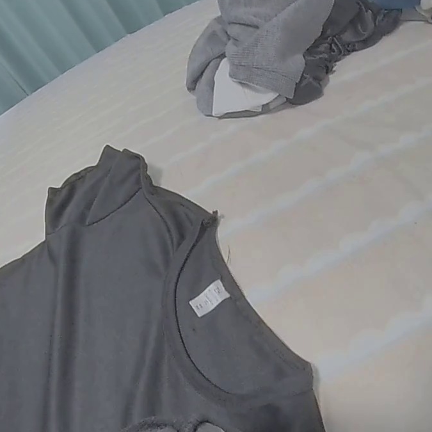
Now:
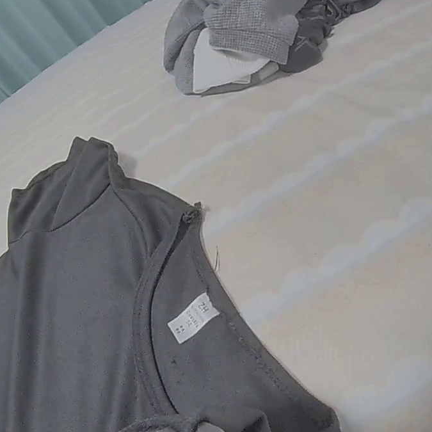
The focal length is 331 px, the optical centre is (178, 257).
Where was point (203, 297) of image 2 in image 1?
[217, 283]
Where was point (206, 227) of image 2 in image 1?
[220, 230]
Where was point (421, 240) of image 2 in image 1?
[382, 249]
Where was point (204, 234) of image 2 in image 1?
[219, 235]
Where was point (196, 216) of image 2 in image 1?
[213, 221]
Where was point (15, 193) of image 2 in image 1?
[51, 191]
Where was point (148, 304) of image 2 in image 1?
[174, 287]
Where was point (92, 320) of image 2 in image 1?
[126, 299]
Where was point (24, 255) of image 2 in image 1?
[62, 245]
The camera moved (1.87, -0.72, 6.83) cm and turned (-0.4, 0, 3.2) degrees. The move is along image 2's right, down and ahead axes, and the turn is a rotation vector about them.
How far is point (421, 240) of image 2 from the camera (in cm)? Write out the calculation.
Same point in image 1: (382, 249)
Lens distortion: too large to triangulate
Depth ≈ 16.3 cm
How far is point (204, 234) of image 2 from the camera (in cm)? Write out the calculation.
Same point in image 1: (219, 235)
Lens distortion: small
Corrected for the turn = (219, 235) rotated by (0.4, 0, -3.2) degrees = (218, 230)
Shift in x = 218 - 204 = 14 px
Pixels from centre = 218 - 178 = 40 px
Depth = (focal length × move right - pixels from centre × move ahead) / shift = (331 × 1.87 - 40 × 6.83) / 14 = (618.97 - 273.2) / 14 = 345.77 / 14 = 24.7 cm
